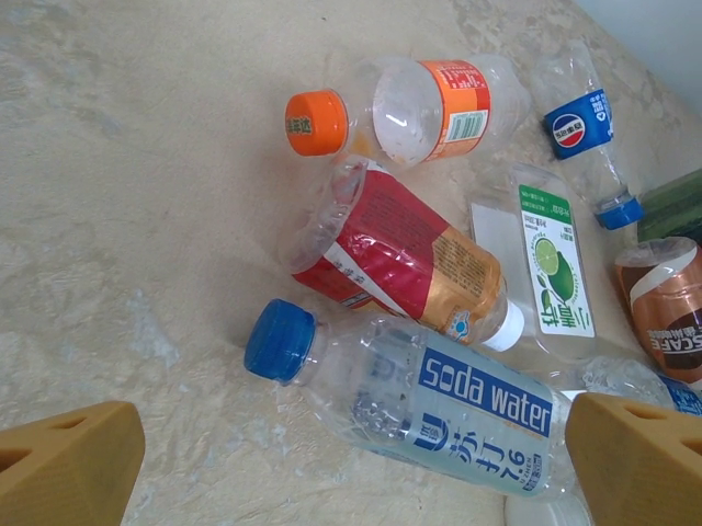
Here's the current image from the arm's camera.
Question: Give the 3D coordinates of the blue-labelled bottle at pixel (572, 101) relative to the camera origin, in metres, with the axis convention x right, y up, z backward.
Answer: [0.185, 0.131, -0.348]

